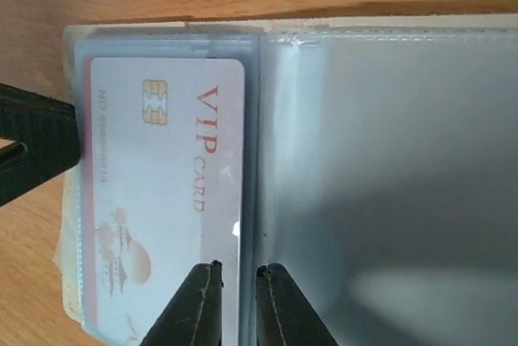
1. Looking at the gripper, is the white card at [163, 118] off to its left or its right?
left
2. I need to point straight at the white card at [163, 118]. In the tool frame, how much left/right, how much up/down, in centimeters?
left: 1.9 cm and up: 2.4 cm
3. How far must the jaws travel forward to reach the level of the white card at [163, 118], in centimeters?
3.3 cm
